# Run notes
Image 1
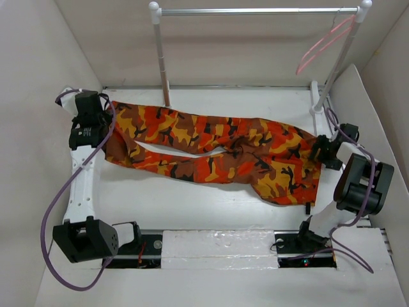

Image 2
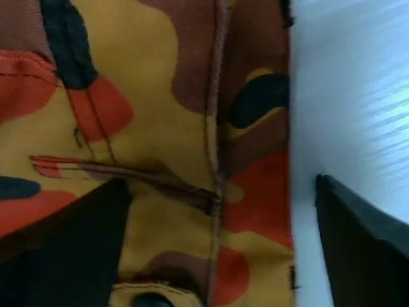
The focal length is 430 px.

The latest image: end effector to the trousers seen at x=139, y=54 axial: 11 millimetres
